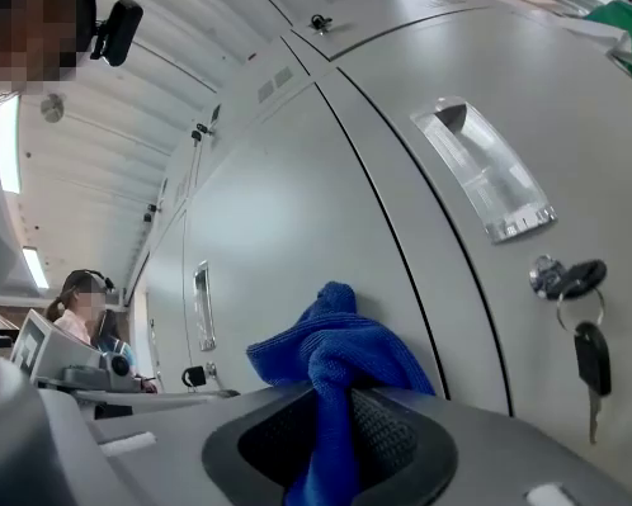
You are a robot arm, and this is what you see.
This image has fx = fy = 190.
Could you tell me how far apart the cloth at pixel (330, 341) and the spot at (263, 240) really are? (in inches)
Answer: 4.4 inches.
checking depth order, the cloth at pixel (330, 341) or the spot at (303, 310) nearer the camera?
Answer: The cloth at pixel (330, 341).
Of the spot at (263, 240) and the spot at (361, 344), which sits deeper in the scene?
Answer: The spot at (263, 240).
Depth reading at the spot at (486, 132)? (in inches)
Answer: 3.3 inches.
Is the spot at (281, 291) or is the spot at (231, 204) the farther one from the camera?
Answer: The spot at (231, 204).
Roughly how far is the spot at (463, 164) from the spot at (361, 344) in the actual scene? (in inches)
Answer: 4.6 inches.
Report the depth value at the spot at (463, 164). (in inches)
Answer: 3.5 inches.
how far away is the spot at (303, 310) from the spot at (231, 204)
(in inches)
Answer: 6.4 inches.
